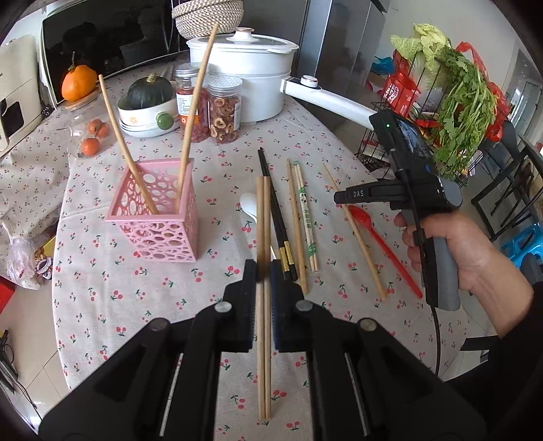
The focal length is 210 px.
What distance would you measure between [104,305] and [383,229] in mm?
410

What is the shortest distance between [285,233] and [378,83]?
8.263 ft

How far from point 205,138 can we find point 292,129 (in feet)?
0.614

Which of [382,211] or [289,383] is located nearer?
[289,383]

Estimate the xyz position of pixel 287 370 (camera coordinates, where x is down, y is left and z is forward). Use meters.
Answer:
(0.164, -0.026, 0.171)

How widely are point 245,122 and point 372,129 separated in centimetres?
26.4

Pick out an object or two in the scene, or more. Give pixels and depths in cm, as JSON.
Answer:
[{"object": "pink holder", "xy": [154, 217], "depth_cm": 15.3}, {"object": "tabletop", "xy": [101, 299], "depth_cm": 18.4}, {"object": "white spoon", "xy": [249, 203], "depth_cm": 28.1}, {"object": "red spoon", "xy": [383, 241], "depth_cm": 28.0}]

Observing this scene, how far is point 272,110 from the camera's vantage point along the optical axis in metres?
0.409

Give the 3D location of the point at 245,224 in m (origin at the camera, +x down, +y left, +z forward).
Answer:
(0.014, 0.022, 0.277)

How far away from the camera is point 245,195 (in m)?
0.293

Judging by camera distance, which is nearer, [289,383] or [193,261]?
[289,383]

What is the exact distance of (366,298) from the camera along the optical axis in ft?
0.739

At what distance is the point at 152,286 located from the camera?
0.209 meters

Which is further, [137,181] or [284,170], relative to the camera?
[284,170]

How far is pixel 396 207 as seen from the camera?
17.0 cm

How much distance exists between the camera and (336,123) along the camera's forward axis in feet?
3.309

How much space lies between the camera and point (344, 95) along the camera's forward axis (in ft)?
2.780

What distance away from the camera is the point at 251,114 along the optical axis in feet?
1.270
